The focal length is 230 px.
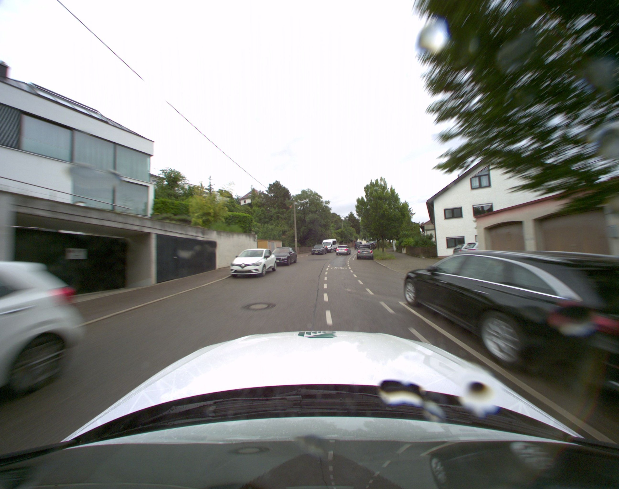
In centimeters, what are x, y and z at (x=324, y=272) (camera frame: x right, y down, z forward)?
(61, 173, 1385)

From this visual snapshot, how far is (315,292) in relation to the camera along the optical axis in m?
7.86

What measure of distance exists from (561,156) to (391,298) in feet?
15.5

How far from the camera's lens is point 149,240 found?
1026cm

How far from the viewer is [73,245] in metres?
8.88

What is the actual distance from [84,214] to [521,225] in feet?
55.5

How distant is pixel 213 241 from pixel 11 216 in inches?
394

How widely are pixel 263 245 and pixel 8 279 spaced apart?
27.8m

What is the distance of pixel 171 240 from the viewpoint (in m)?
11.5

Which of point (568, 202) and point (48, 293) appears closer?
point (48, 293)

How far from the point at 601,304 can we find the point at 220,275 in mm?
13063

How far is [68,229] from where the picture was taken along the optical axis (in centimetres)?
799

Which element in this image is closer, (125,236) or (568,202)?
(568,202)

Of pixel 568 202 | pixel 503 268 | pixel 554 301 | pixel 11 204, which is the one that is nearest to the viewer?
pixel 554 301

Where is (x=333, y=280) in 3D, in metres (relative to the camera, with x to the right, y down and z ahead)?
(0.91, 1.71, 10.87)

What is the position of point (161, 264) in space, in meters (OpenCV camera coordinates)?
(-7.11, 0.97, 10.80)

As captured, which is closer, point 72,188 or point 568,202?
point 568,202

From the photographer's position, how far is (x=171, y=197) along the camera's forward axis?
58054mm

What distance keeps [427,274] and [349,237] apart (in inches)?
2812

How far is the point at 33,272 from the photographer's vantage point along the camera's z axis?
2.70 m

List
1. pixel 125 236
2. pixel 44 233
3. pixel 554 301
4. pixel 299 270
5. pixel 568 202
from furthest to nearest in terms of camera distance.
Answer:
1. pixel 299 270
2. pixel 125 236
3. pixel 44 233
4. pixel 568 202
5. pixel 554 301

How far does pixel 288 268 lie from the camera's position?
17.5 meters

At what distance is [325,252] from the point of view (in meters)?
38.4
